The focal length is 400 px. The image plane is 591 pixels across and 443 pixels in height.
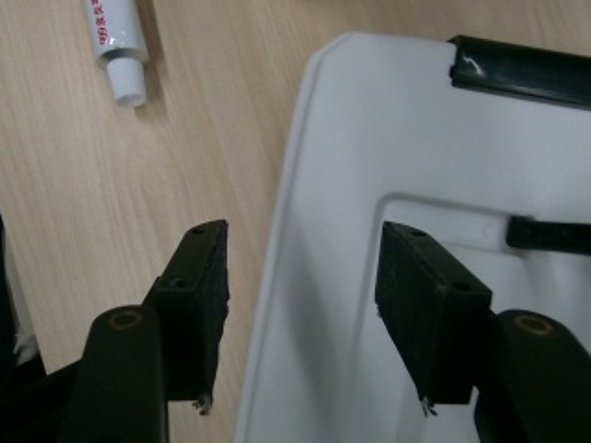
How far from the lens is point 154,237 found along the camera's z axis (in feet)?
0.579

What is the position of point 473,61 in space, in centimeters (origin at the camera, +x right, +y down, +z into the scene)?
(6.7, -6.0, 15.6)

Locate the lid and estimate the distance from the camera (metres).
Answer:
[447, 167], 0.160 metres

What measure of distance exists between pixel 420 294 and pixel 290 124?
116 millimetres

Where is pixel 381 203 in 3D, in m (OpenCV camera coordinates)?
(0.033, -0.007, 0.159)

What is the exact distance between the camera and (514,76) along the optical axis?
157 mm

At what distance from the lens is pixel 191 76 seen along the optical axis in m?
0.179

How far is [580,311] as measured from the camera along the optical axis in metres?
0.170

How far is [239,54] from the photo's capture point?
0.592ft

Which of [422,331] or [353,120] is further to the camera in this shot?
[353,120]

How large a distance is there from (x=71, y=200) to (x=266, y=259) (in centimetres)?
9.4

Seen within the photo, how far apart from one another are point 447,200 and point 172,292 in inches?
4.85

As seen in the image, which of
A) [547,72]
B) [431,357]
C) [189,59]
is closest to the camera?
[431,357]

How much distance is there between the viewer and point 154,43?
17.9 centimetres

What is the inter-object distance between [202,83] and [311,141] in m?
0.061

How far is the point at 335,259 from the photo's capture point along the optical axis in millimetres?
160

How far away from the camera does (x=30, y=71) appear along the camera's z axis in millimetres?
175

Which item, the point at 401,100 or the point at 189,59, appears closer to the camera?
the point at 401,100
